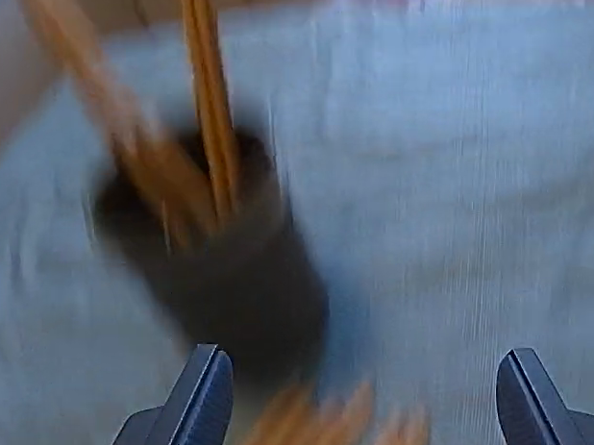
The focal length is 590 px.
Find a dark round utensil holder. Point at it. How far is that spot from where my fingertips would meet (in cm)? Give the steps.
Where the fingertips would meet: pixel (366, 367), depth ≈ 12.9 cm
Dark round utensil holder: pixel (246, 293), depth ≈ 22.4 cm
Forward = object depth - fingertip depth = 22.4 - 12.9 = 9.5 cm
Right of the fingertips ≈ -4.6 cm
Down from the fingertips ≈ -0.2 cm
Total distance = √(forward² + right² + down²) = √(9.5² + (-4.6)² + (-0.2)²) = 10.6 cm
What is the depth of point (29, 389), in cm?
28.4
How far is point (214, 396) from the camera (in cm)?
10.3
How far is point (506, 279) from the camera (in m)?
0.276
